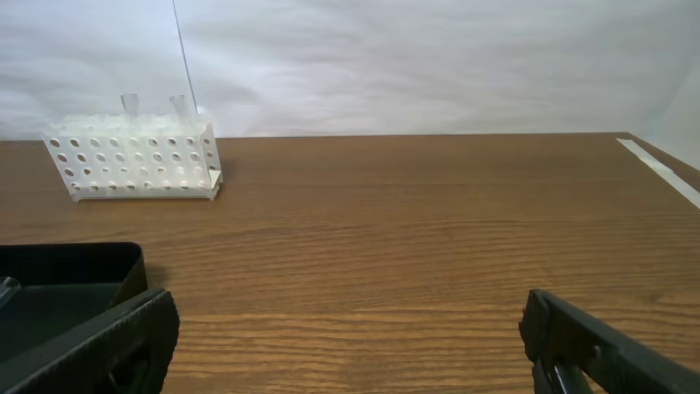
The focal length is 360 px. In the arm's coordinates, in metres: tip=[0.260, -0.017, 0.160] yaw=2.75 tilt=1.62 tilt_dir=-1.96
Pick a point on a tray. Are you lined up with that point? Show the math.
Tray: pixel (66, 273)
Going straight down, the gripper lands: below the picture
Error right in the picture: about -0.266 m
Error up in the picture: about 0.152 m
Picture right, in the arm's axes = (cos(yaw), sin(yaw)) = (cos(2.75), sin(2.75)) = (-0.924, 0.382)
Picture up, in the arm's axes = (-sin(yaw), cos(yaw)) = (-0.382, -0.924)
Move = error right * picture right + error up * picture up = -0.266 * (-0.924, 0.382) + 0.152 * (-0.382, -0.924) = (0.188, -0.242) m
New position = tip + move = (0.260, -0.017) + (0.188, -0.242) = (0.448, -0.259) m
Length of the move = sqrt(0.188^2 + (-0.242)^2) = 0.306 m
Lined up (within 0.02 m)? 0.306 >= 0.02, so no
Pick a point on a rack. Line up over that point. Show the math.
Rack: pixel (135, 159)
Going straight down, the gripper lands: below the picture
Error right in the picture: about -0.276 m
Error up in the picture: about 0.298 m
Picture right, in the arm's axes = (cos(yaw), sin(yaw)) = (cos(2.75), sin(2.75)) = (-0.924, 0.382)
Picture up, in the arm's axes = (-sin(yaw), cos(yaw)) = (-0.382, -0.924)
Move = error right * picture right + error up * picture up = -0.276 * (-0.924, 0.382) + 0.298 * (-0.382, -0.924) = (0.141, -0.381) m
New position = tip + move = (0.260, -0.017) + (0.141, -0.381) = (0.401, -0.398) m
Length of the move = sqrt(0.141^2 + (-0.381)^2) = 0.406 m
Lined up to begin with (within 0.02 m)? 0.406 >= 0.02, so no
